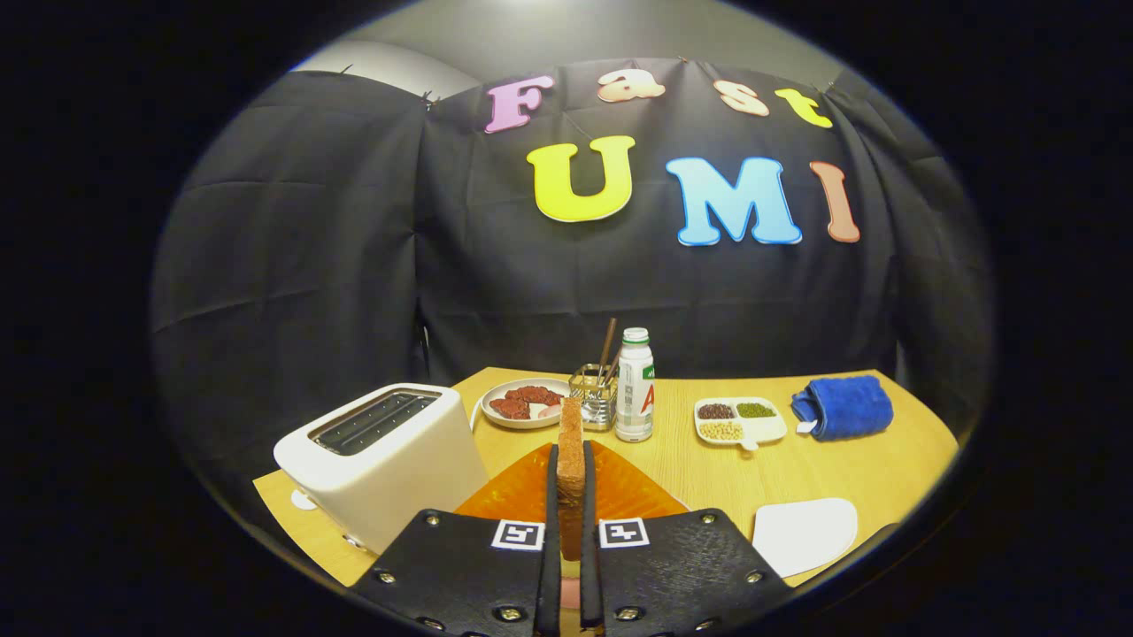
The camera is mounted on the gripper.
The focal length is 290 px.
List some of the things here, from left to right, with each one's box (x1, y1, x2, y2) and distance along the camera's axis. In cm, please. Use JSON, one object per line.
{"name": "white toaster", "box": [274, 383, 488, 554], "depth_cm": 17.8}
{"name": "red meat", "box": [489, 398, 530, 419], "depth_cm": 54.6}
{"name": "red meat", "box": [505, 386, 563, 406], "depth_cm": 61.4}
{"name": "yellow letter U", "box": [527, 135, 636, 222], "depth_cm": 75.0}
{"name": "metal wire basket", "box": [568, 363, 618, 431], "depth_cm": 49.0}
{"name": "white bottle", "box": [614, 327, 654, 441], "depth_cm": 43.0}
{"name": "blue letter M", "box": [666, 157, 802, 246], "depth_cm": 59.1}
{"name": "white divided dish", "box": [693, 397, 787, 450], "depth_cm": 38.8}

